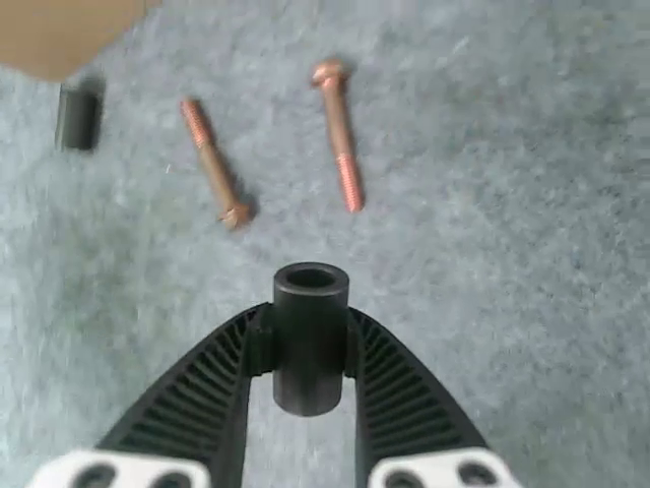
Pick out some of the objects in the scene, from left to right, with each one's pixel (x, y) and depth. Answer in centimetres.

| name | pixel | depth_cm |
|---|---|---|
| brown cardboard box | [49, 40] | 23.6 |
| copper bolt | [236, 214] | 24.0 |
| copper bolt | [329, 75] | 22.7 |

